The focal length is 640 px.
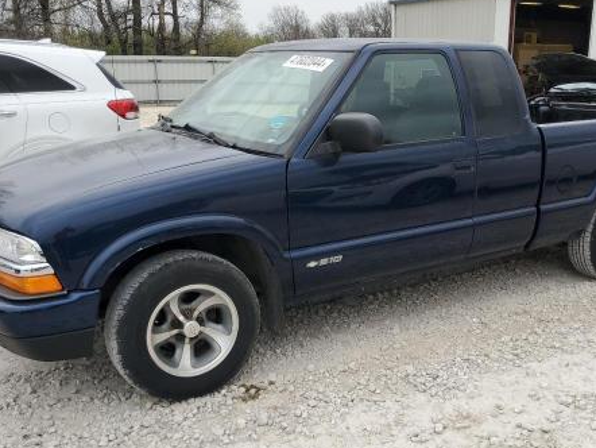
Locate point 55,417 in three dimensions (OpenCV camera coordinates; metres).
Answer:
(-1.20, 0.96, 3.25)

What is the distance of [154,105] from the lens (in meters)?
23.9

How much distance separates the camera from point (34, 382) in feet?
11.8

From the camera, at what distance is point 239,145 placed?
359 cm

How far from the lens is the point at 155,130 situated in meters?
4.22

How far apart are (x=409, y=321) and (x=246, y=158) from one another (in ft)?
5.39

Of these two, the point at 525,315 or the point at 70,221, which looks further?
the point at 525,315

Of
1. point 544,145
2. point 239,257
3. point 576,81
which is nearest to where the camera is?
point 239,257

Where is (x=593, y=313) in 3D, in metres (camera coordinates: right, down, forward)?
(2.05, 0.62, 4.30)

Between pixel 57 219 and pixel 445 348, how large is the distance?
7.54 feet

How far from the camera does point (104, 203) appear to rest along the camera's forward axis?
9.84ft

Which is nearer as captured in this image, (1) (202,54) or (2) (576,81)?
(2) (576,81)

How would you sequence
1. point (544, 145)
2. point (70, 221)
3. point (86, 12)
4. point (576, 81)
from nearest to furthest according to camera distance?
point (70, 221) → point (544, 145) → point (576, 81) → point (86, 12)

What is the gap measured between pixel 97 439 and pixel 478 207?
2.57 metres

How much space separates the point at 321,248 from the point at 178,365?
967mm

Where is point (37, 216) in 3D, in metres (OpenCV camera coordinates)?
(-1.16, -0.03, 2.95)

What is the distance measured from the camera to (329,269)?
360 centimetres

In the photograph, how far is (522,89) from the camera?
4192mm

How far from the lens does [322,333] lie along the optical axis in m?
4.08

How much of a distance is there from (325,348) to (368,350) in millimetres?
263

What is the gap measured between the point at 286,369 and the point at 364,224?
938 mm

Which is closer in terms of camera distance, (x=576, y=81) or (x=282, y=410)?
(x=282, y=410)

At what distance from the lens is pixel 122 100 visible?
254 inches
